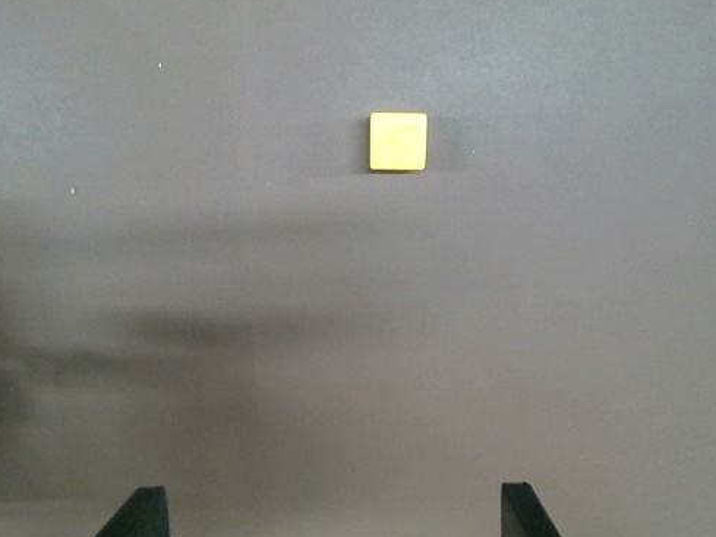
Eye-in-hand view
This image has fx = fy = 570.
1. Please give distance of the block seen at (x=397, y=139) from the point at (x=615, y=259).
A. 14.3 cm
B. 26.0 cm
B.
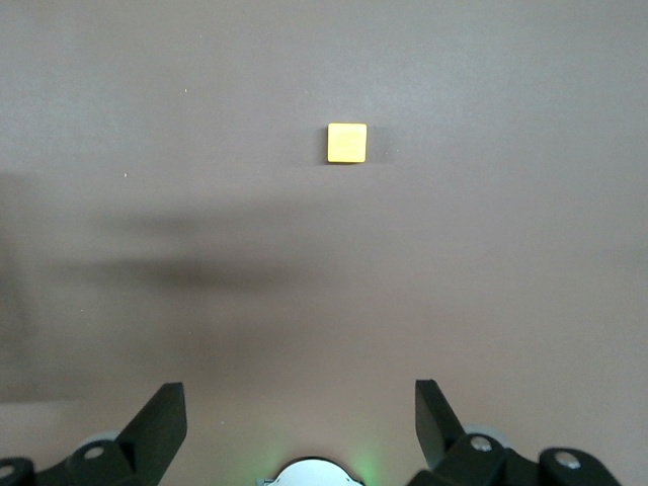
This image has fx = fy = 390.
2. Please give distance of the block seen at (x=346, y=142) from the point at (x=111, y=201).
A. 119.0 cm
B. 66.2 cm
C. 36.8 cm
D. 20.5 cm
C.
